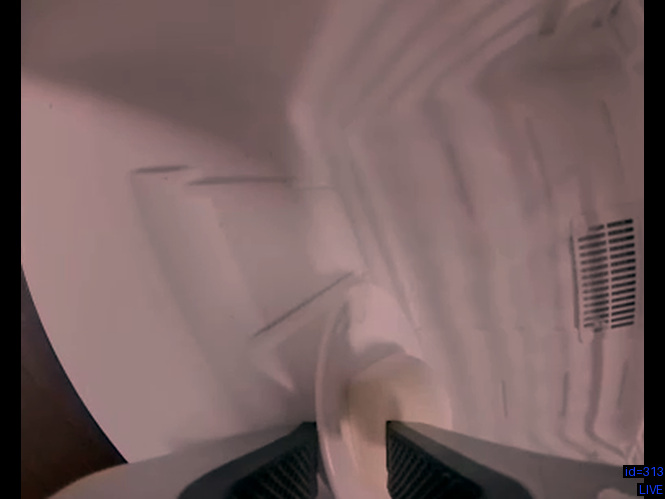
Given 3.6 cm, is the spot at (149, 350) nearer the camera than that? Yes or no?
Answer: No
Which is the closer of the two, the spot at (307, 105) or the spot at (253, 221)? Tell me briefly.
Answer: The spot at (253, 221), it seems.
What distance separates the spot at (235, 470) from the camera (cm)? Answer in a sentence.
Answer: That's 5.1 cm.
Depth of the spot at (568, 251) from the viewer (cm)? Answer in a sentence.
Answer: That's 13.7 cm.
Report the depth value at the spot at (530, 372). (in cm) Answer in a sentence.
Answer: It's 16.0 cm away.
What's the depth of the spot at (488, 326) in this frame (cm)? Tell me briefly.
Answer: Around 17.7 cm.
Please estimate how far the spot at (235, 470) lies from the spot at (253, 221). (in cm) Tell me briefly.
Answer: roughly 9.6 cm
